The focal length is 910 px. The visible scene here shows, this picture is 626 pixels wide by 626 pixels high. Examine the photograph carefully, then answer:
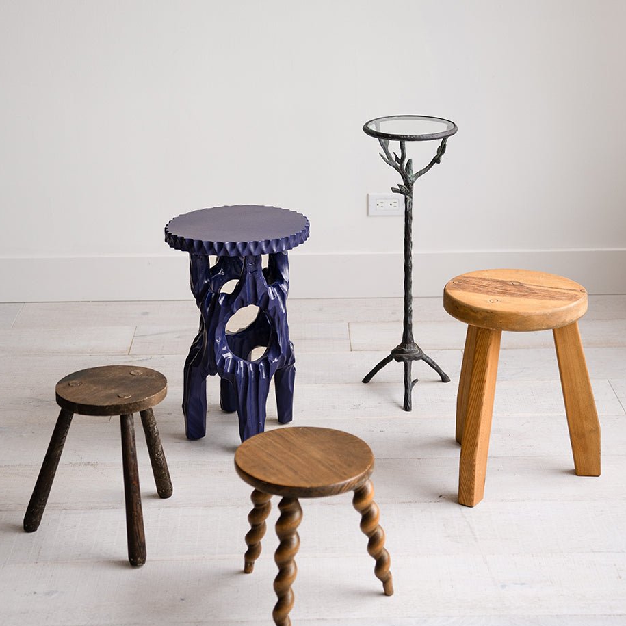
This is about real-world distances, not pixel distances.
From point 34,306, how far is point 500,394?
5.34ft

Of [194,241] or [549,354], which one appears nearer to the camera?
[194,241]

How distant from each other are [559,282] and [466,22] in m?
1.26

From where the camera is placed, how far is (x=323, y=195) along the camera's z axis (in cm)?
306

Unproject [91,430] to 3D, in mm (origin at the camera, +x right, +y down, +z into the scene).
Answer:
(-545, 290, 2243)

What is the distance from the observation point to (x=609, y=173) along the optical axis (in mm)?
3039

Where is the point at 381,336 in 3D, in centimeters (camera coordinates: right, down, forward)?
(21, 7, 281)

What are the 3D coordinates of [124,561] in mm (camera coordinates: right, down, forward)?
(-363, 478, 1752)

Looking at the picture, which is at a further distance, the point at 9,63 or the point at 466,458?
the point at 9,63

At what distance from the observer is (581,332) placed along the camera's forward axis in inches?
110

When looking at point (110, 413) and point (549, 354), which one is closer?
point (110, 413)

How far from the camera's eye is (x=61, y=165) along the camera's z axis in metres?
3.03

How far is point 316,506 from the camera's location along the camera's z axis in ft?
6.24

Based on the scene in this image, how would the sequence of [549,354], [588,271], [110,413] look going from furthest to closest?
[588,271]
[549,354]
[110,413]

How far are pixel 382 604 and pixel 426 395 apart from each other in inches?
34.5

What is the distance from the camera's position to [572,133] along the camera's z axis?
3.00 metres

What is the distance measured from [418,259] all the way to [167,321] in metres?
0.88

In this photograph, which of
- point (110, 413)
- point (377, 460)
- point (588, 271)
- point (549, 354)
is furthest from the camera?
point (588, 271)

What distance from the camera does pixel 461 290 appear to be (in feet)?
6.28

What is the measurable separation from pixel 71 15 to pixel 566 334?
6.20 ft

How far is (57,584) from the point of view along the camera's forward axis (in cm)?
168

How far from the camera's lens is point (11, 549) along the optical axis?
1.78 metres

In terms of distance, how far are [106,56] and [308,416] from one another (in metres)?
1.40
